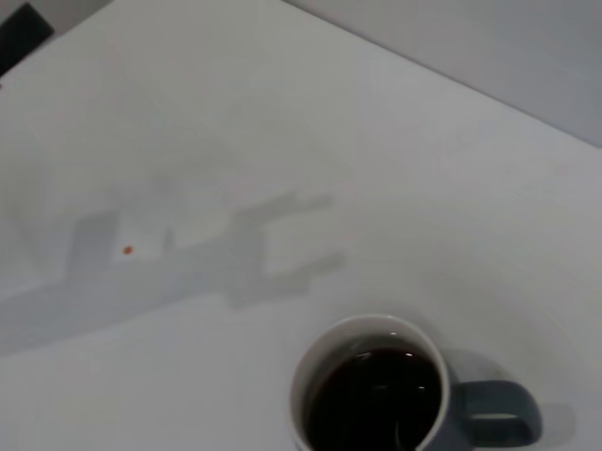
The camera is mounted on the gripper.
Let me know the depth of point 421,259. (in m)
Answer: Maybe 0.404 m.
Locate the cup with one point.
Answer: 310,413
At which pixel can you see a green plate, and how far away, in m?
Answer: I can't find the green plate in this picture.
